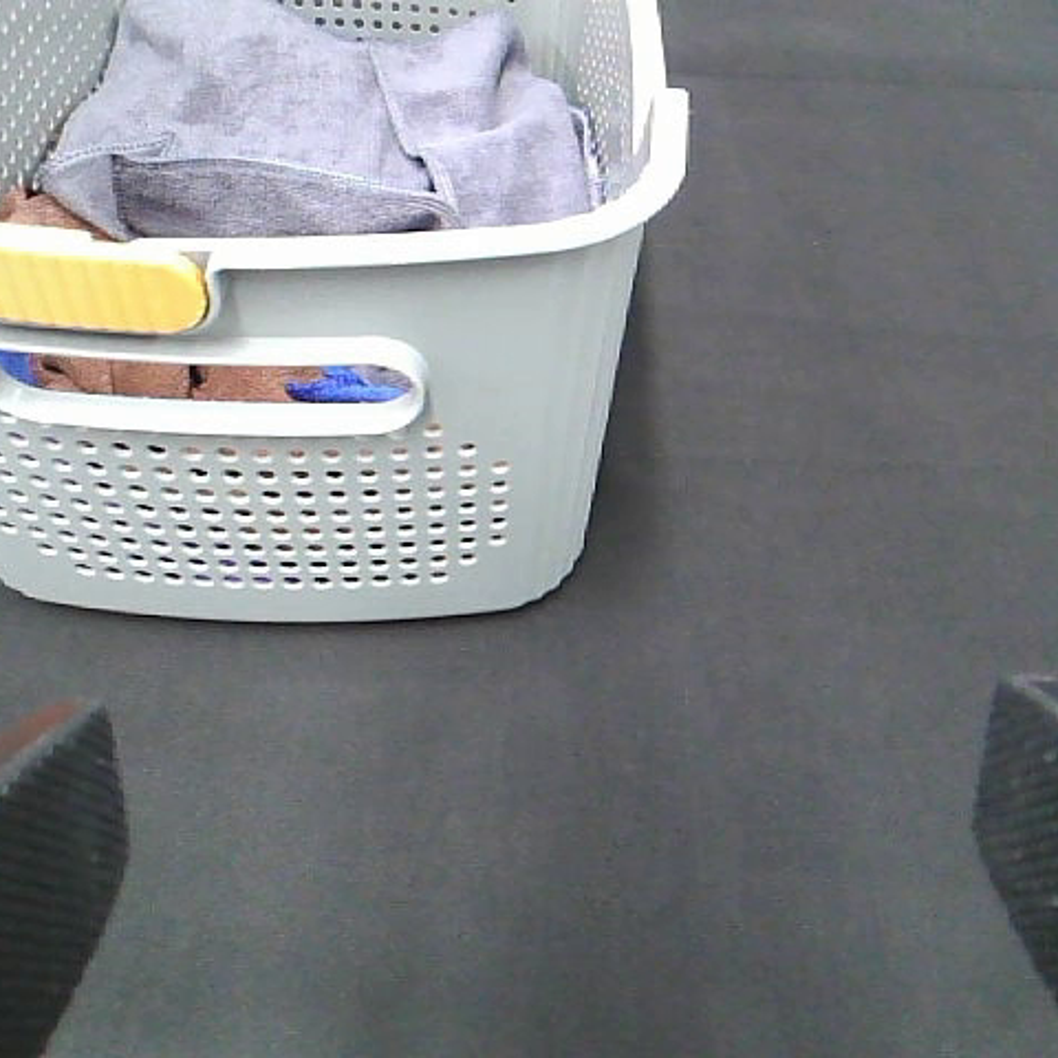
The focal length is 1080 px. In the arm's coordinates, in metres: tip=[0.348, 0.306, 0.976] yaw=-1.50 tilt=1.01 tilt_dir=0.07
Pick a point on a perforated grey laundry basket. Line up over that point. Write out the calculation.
Perforated grey laundry basket: pixel (285, 510)
Where the gripper would land: below the image
Gap right in the image ≈ -0.078 m
Gap up in the image ≈ 0.155 m
Image right, in the arm's axes = (cos(yaw), sin(yaw)) = (cos(-1.50), sin(-1.50)) = (0.071, -0.997)
Image up, in the arm's axes = (-sin(yaw), cos(yaw)) = (0.997, 0.071)
Move = gap right · image right + gap up · image up = -0.078 · (0.071, -0.997) + 0.155 · (0.997, 0.071) = (0.149, 0.089) m
Target = tip + move = (0.348, 0.306) + (0.149, 0.089) = (0.497, 0.395) m
Distance to move = √(0.149² + 0.089²) = 0.174 m
Lined up already (within 0.02 m)? 0.174 ≥ 0.02, so no
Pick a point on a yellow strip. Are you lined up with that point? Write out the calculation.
Yellow strip: pixel (20, 274)
Where the gripper would land: below the image
Gap right in the image ≈ -0.122 m
Gap up in the image ≈ 0.148 m
Image right, in the arm's axes = (cos(yaw), sin(yaw)) = (cos(-1.50), sin(-1.50)) = (0.071, -0.997)
Image up, in the arm's axes = (-sin(yaw), cos(yaw)) = (0.997, 0.071)
Move = gap right · image right + gap up · image up = -0.122 · (0.071, -0.997) + 0.148 · (0.997, 0.071) = (0.139, 0.132) m
Target = tip + move = (0.348, 0.306) + (0.139, 0.132) = (0.487, 0.438) m
Distance to move = √(0.139² + 0.132²) = 0.192 m
Lined up (within 0.02 m)? 0.192 ≥ 0.02, so no
